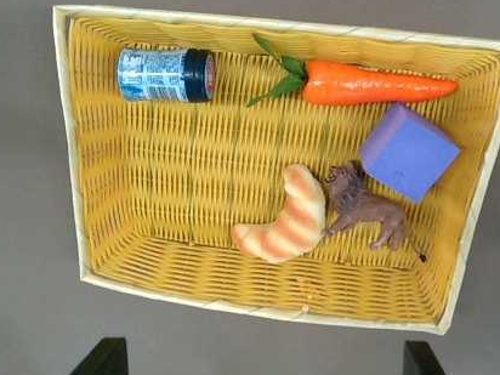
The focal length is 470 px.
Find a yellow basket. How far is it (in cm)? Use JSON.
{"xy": [274, 306], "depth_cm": 49.0}
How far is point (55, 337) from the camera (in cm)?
60.7
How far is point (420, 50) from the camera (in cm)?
39.2
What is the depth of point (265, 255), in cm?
49.4
